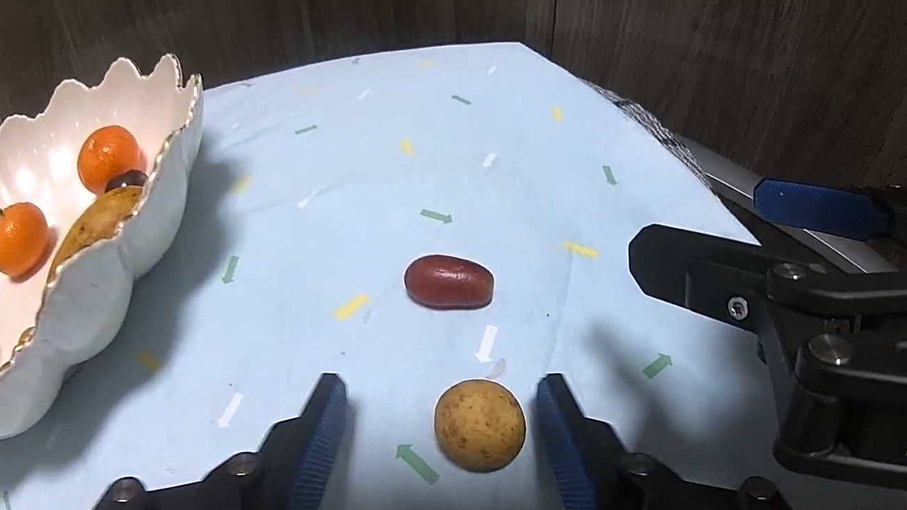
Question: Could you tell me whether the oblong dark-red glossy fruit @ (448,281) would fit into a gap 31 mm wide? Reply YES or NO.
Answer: YES

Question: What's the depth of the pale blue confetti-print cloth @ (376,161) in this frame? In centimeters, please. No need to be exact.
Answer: Roughly 23 cm

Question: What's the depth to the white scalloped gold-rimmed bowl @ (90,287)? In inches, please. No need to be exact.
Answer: Roughly 4 in

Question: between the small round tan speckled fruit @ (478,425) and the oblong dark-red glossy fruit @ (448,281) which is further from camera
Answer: The oblong dark-red glossy fruit

